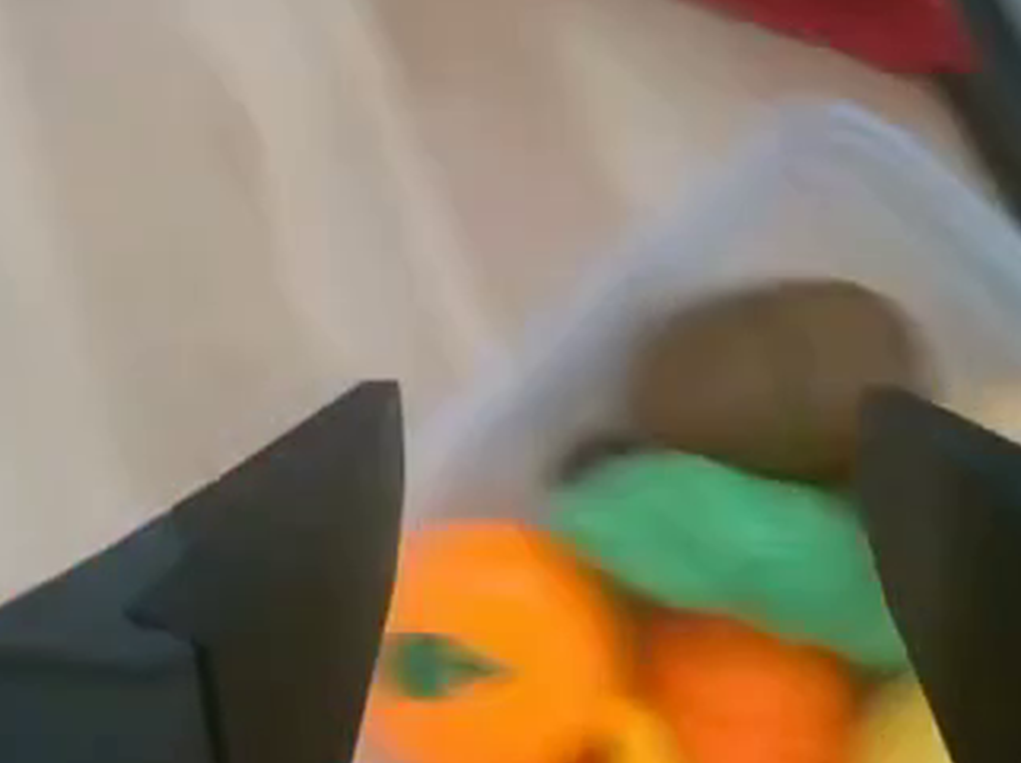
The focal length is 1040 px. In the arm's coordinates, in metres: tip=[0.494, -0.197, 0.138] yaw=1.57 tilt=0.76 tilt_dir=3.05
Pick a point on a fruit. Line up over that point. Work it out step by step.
Fruit: at (500, 666)
Going straight down, the gripper lands at: (536, 573)
Offset right in the image ≈ -0.007 m
Offset up in the image ≈ -0.017 m
Image right, in the arm's axes = (cos(yaw), sin(yaw)) = (cos(1.57), sin(1.57)) = (0.001, 1.000)
Image up, in the arm's axes = (-sin(yaw), cos(yaw)) = (-1.000, 0.001)
Move = offset right × image right + offset up × image up = -0.007 × (0.001, 1.000) + (-0.017) × (-1.000, 0.001) = (0.017, -0.007) m
Target = tip + move = (0.494, -0.197) + (0.017, -0.007) = (0.511, -0.204) m
Length of the move = √(0.017² + (-0.007)²) = 0.018 m
Lined up before moving (within 0.02 m)? 0.018 < 0.02, so yes
